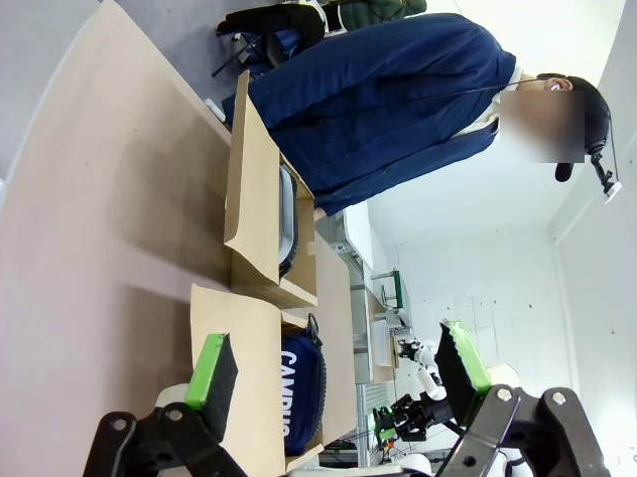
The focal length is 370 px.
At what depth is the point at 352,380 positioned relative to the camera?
1174 millimetres

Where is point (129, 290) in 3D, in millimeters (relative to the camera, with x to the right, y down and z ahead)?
(-204, 56, 357)

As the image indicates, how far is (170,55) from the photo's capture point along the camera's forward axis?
5.485 feet

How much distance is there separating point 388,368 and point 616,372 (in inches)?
75.16

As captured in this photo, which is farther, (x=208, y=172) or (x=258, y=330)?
(x=208, y=172)

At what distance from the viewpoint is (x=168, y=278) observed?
16.76 inches

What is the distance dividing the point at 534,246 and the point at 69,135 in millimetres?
4278

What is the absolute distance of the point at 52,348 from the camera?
0.250 meters

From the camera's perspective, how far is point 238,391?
0.373 metres

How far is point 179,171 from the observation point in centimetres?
47.5

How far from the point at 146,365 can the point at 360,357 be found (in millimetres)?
2093

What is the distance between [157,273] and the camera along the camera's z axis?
0.407 metres

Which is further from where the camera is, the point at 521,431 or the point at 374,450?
the point at 374,450

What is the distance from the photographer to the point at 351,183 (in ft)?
2.873

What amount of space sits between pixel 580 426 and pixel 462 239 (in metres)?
4.281

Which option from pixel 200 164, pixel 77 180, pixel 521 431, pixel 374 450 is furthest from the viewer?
pixel 374 450

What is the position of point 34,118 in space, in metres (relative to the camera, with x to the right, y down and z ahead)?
(-0.263, -0.113, 0.253)

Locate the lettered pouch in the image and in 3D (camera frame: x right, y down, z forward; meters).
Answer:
(303, 383), at (-0.025, 0.249, 0.592)
